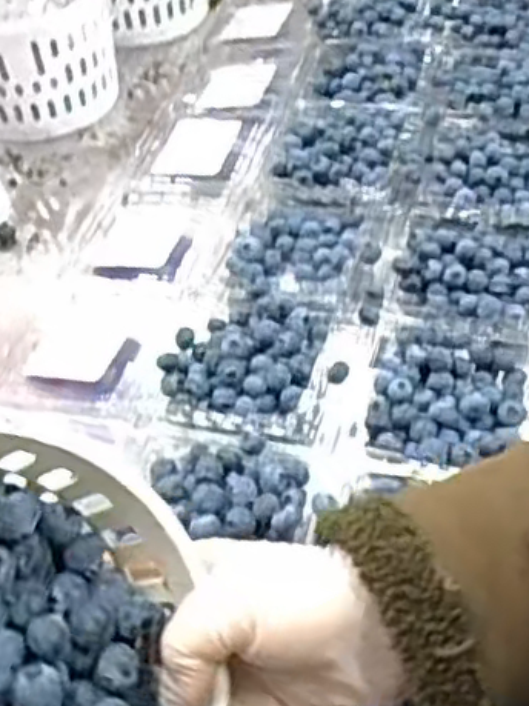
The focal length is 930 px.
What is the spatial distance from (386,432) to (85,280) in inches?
11.19

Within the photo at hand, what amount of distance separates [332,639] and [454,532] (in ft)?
0.174

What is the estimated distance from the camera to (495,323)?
604 mm

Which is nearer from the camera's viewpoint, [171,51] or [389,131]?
[389,131]

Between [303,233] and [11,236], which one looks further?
[11,236]

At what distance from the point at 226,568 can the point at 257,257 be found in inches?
14.75

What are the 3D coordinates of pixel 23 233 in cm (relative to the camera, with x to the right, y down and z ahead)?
(-19.5, -9.8, 76.0)

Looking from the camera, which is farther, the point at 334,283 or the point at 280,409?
the point at 334,283

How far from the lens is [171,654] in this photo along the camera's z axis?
30.8 cm

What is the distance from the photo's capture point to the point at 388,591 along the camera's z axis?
29.7cm

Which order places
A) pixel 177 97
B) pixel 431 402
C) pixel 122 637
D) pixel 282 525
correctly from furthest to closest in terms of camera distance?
pixel 177 97, pixel 431 402, pixel 282 525, pixel 122 637

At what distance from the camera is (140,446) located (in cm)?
57.1

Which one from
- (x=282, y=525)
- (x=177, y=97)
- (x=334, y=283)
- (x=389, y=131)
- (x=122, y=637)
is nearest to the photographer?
(x=122, y=637)

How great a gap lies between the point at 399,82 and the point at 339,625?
59.7cm

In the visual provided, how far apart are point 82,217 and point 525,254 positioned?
352mm

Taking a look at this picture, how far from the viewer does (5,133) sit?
0.847 meters

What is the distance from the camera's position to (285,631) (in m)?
0.302

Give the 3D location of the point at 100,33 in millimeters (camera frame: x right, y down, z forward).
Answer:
(-146, -286, 827)

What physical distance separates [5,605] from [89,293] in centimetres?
40.8

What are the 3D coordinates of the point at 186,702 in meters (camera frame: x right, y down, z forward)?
(-0.026, 0.116, 0.315)

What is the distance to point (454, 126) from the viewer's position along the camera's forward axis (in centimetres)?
74.6

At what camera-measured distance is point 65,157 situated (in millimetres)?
825

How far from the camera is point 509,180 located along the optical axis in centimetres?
70.4
